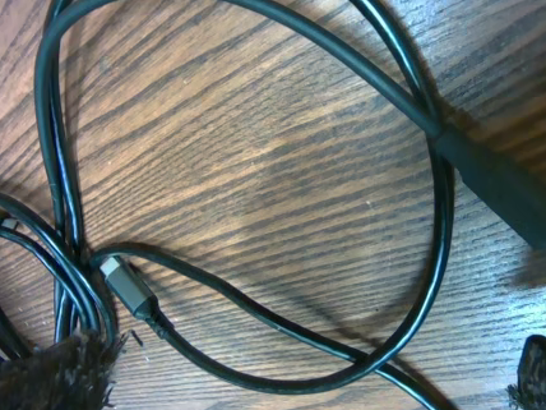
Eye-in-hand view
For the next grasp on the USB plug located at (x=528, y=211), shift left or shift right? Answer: right
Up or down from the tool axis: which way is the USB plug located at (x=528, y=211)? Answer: up
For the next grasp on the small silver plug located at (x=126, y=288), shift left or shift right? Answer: left
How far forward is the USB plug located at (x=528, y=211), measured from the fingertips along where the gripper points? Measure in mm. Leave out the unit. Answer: 9
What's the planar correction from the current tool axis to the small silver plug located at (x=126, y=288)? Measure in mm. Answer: 81 left, 33 down
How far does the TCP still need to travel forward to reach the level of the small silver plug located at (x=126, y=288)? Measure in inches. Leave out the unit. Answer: 2.7
